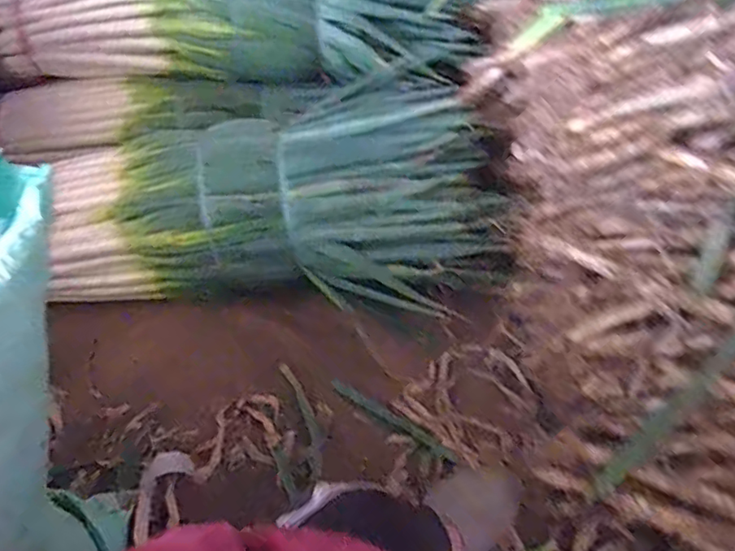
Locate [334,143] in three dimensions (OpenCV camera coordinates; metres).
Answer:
(-0.054, -0.210, 0.891)

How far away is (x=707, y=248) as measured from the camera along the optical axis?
854 millimetres

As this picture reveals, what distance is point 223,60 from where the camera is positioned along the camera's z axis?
3.562 feet

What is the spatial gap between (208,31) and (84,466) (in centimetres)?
80.6

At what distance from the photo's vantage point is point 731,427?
0.796m

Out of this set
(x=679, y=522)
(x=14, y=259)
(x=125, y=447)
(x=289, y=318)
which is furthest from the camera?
(x=289, y=318)

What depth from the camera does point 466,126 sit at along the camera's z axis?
923 mm

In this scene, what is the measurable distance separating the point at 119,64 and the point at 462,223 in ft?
2.462

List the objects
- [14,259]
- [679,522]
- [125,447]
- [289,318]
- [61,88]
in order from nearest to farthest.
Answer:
[14,259]
[679,522]
[125,447]
[289,318]
[61,88]

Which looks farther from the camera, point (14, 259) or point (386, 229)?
point (386, 229)

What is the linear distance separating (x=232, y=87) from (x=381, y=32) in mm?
312

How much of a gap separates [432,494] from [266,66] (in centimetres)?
83.1

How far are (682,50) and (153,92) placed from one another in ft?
2.997

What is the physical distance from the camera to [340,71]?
1.108m

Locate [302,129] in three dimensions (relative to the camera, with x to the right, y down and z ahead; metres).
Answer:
(-0.107, -0.237, 0.905)

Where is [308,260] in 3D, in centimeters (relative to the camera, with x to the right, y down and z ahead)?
(-9.6, -2.4, 89.1)

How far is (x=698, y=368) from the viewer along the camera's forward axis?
77.4 centimetres

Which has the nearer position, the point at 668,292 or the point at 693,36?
the point at 668,292

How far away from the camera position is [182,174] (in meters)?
0.880

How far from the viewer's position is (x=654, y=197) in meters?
0.917

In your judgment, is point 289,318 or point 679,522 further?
point 289,318

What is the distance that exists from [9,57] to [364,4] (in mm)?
721

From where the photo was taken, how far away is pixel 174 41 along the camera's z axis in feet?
3.467
